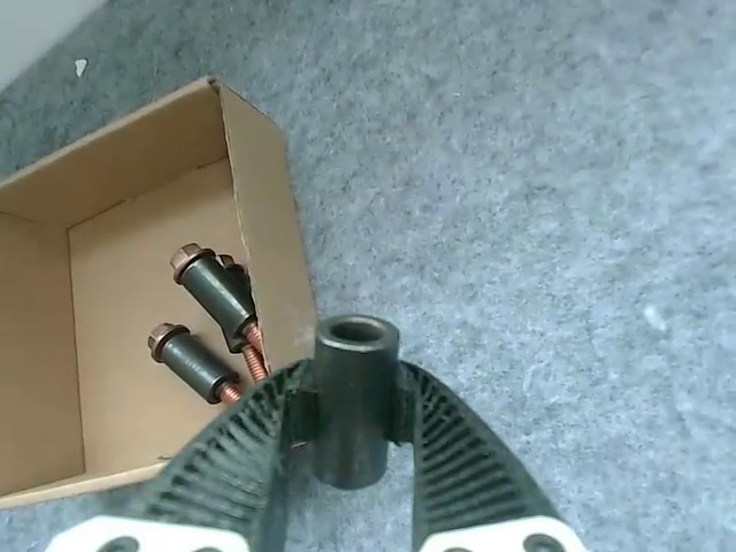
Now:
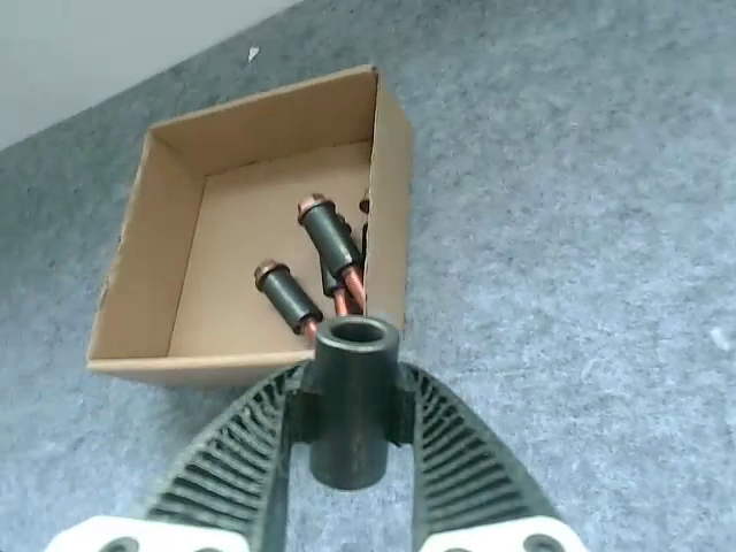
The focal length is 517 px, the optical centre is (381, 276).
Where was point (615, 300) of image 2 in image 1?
[540, 295]
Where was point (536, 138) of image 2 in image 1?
[418, 119]
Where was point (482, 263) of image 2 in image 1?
[393, 279]
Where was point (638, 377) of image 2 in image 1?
[581, 377]
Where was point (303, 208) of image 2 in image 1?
[177, 267]
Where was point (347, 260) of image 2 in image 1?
[244, 316]
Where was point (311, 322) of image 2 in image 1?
[225, 387]
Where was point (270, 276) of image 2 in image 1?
[167, 344]
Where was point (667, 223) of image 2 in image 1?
[576, 196]
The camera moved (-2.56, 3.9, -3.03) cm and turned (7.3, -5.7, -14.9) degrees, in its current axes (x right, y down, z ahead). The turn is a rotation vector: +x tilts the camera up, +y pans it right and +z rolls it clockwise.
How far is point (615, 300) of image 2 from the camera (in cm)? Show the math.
Same point in image 1: (540, 295)
Lens distortion: small
Without the rotation = (540, 295) rotated by (-7.3, 5.7, 14.9) degrees = (582, 413)
Disparity in y = 413 - 300 = 113 px
Pixels from centre = 413 - 276 = 137 px
Depth = (focal length * move down - pixels from centre * move ahead) / disparity = (517 * 3.9 - 137 * (-3.03)) / 113 = (2016.3 - (-415.11)) / 113 = 2431.41 / 113 = 21.5 cm
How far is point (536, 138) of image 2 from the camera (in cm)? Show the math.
Same point in image 1: (418, 119)
Lens distortion: small
Without the rotation = (418, 119) rotated by (-7.3, 5.7, 14.9) degrees = (498, 207)
Disparity in y = 207 - 138 = 69 px
Pixels from centre = 207 - 276 = -69 px
Depth = (focal length * move down - pixels from centre * move ahead) / disparity = (517 * 3.9 - (-69) * (-3.03)) / 69 = (2016.3 - 209.07) / 69 = 1807.23 / 69 = 26.2 cm
